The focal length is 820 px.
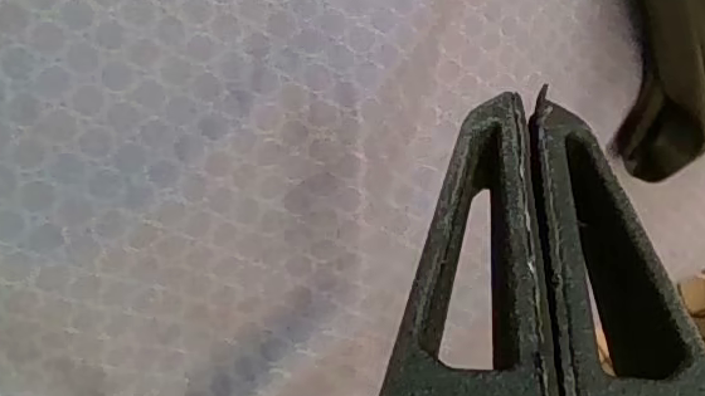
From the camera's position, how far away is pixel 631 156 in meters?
0.30

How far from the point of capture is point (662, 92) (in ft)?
0.95

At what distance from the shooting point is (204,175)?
0.662 ft

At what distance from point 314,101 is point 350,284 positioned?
57 mm

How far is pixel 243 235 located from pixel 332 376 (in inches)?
2.48

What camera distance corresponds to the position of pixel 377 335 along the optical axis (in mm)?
256

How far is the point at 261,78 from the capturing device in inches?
8.00

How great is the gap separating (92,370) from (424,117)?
0.11m

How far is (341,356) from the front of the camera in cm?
24.8

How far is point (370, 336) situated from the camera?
0.827ft

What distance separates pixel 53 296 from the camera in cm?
19.2

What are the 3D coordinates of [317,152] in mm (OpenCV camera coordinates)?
(-8, -12, 217)

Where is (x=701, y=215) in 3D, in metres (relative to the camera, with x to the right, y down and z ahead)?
(0.163, 0.008, 0.365)

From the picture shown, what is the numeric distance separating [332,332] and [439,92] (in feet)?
0.25

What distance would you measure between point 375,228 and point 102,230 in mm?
76

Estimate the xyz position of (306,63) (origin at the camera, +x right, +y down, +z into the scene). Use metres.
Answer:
(-0.011, -0.034, 0.208)

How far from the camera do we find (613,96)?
28.5cm
